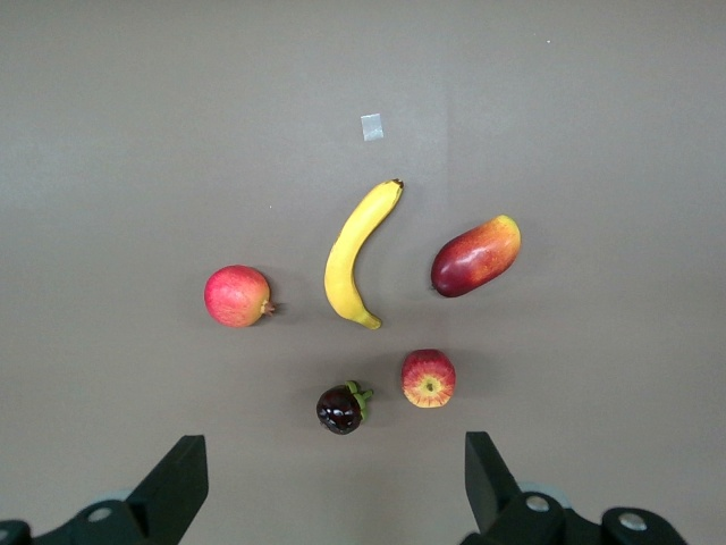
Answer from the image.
Query: If something were placed exactly halfway between the banana at 377,204 and the pinkish-red round fruit at 238,290, would it appear to the left of the banana at 377,204?
[A] yes
[B] no
Result: A
Query: Would a leftward swipe starting at the apple at 427,371, as seen by the camera, head toward the pinkish-red round fruit at 238,290?
[A] no
[B] yes
Result: B
